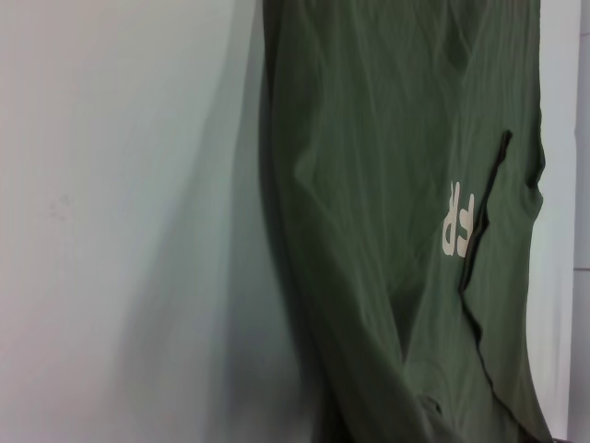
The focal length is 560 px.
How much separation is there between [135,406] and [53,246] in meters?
0.048

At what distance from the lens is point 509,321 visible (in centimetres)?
47.9

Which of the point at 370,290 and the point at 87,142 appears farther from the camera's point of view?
the point at 370,290

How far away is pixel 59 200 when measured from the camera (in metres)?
0.128

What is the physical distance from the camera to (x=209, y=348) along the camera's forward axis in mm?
171

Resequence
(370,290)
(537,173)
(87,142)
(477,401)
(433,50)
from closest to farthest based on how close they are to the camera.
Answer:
(87,142), (370,290), (433,50), (477,401), (537,173)

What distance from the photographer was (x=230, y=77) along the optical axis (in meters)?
0.179

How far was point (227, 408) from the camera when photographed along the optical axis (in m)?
0.178

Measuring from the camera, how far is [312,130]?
200 millimetres

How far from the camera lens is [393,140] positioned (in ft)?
0.913

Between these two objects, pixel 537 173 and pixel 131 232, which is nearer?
pixel 131 232

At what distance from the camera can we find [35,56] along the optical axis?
0.406 feet

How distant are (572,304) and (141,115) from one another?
32.49 inches

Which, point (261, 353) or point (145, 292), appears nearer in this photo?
point (145, 292)

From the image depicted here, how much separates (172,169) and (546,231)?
57.7 centimetres

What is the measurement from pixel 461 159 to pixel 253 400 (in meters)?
0.244

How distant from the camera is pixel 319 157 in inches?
8.11

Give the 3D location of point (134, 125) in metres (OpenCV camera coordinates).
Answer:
(-0.040, -0.026, 0.146)

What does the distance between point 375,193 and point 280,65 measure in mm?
88

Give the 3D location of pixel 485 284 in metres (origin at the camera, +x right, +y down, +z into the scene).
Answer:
(0.144, 0.044, 0.415)

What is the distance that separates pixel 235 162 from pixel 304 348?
0.079 meters

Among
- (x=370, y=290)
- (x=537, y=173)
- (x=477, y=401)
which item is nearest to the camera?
(x=370, y=290)

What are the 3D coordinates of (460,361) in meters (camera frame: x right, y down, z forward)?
(0.113, 0.090, 0.374)
